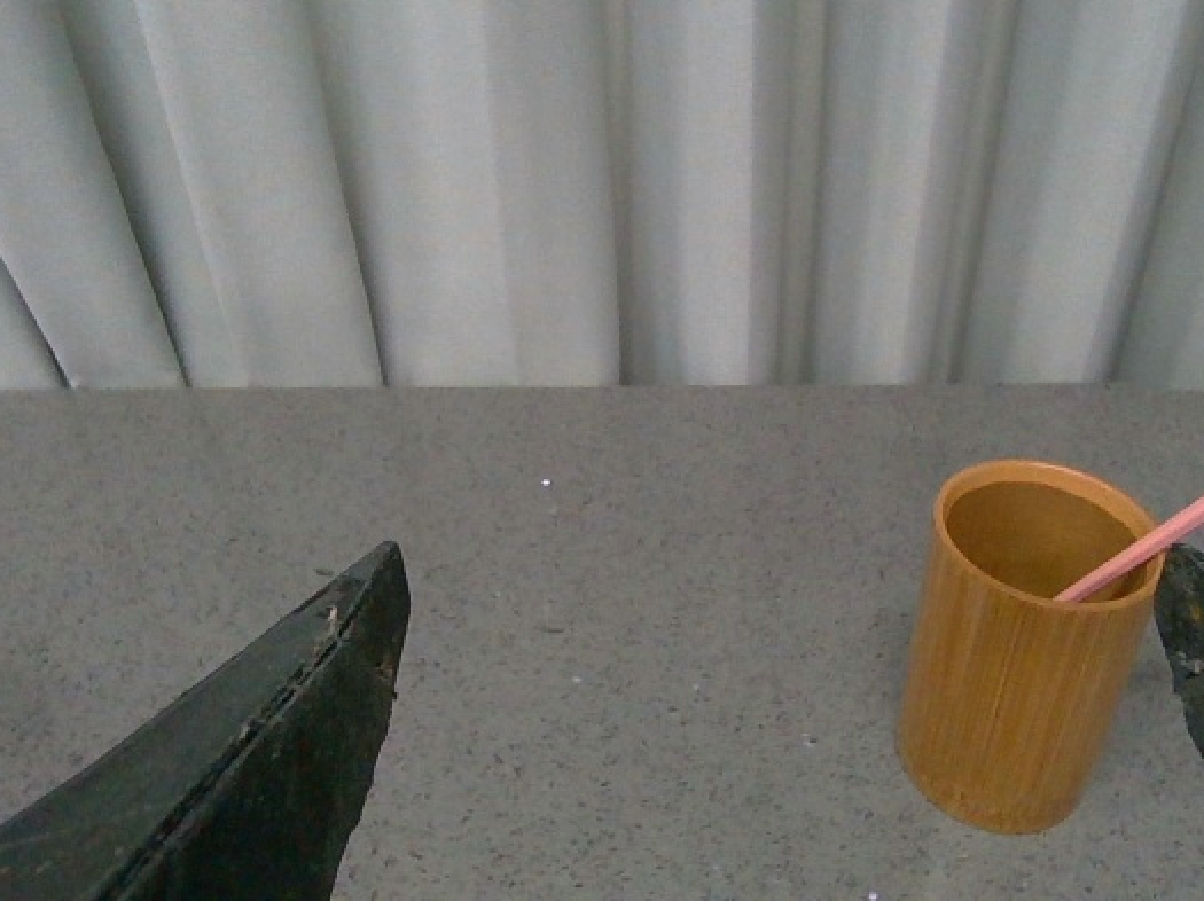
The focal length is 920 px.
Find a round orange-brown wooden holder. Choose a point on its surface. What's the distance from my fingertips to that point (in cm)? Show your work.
Where the fingertips would meet: pixel (760, 566), depth ≈ 10.0 cm
Round orange-brown wooden holder: pixel (1017, 672), depth ≈ 32.5 cm
Ahead = object depth − fingertip depth = 32.5 − 10.0 = 22.5 cm
Right of the fingertips ≈ 10.9 cm
Down from the fingertips ≈ 8.9 cm
Total distance = √(ahead² + right² + down²) = √(22.5² + 10.9² + 8.9²) = 26.5 cm
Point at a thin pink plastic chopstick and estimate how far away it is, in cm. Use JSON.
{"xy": [1138, 546], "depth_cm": 32.4}
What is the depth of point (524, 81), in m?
0.545
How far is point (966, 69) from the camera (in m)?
0.567
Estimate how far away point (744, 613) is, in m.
0.470
